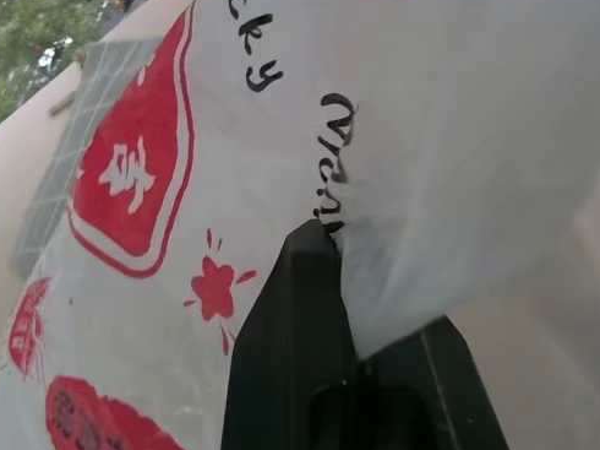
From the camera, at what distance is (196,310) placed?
0.121 metres

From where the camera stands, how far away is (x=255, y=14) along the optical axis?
11.0 cm

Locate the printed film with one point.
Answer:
[255,87]

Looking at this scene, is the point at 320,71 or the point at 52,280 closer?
the point at 320,71

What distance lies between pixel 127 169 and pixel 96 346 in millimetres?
53

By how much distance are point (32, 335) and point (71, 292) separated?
0.027m

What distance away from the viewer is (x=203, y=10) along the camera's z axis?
12.2cm

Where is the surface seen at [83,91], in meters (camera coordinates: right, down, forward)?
(-0.183, -0.113, 0.396)

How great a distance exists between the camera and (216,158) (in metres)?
0.122

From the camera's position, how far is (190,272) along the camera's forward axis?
12.4cm

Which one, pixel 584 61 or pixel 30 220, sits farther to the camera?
pixel 30 220

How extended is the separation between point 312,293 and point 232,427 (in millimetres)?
20

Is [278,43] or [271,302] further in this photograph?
[278,43]

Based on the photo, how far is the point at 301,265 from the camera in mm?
72

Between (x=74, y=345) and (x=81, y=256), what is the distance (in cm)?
2.7

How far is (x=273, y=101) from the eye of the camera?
0.351 feet

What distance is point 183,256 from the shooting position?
0.127m

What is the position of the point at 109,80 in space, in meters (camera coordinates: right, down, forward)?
(-0.152, -0.116, 0.375)
